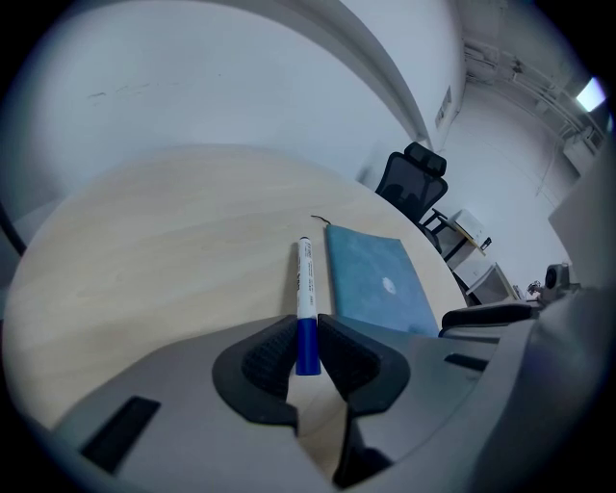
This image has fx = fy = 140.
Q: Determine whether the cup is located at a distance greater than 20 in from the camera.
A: I can't spot any cup.
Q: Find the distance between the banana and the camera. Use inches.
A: I can't find the banana in this picture.
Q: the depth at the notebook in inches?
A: Maybe 6.9 in.
